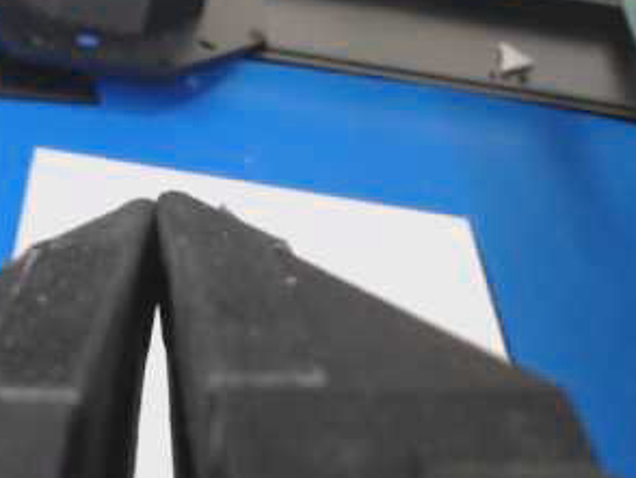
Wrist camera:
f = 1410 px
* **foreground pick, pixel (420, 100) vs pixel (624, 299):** Pixel (624, 299)
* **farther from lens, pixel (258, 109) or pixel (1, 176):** Pixel (258, 109)
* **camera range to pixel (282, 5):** 891 millimeters
